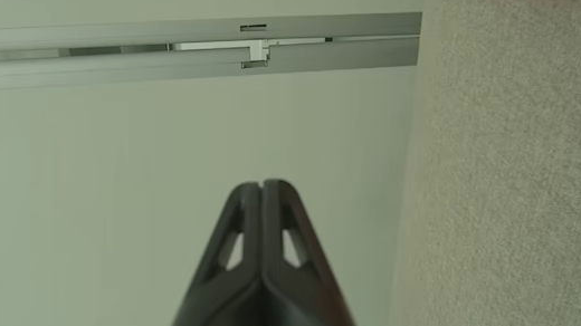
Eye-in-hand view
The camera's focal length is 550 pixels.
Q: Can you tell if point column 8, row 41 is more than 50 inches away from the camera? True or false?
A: False
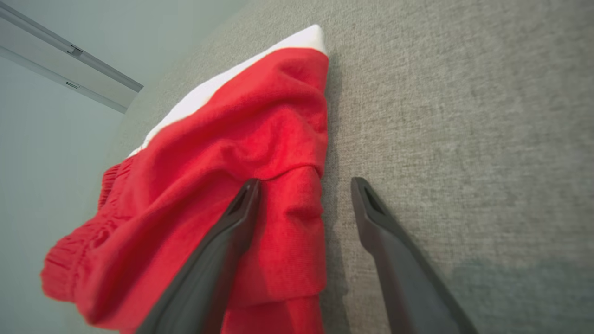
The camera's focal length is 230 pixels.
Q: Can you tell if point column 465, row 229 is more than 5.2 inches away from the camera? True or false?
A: False
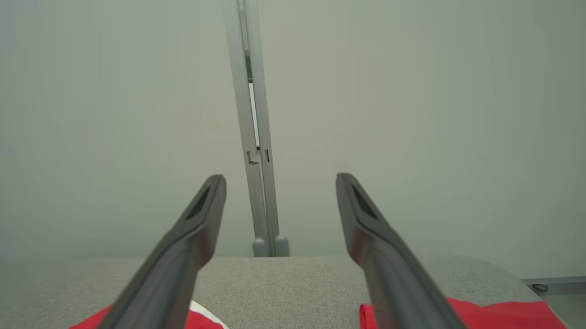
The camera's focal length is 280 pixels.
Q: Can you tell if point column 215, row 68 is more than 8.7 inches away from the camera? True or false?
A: True
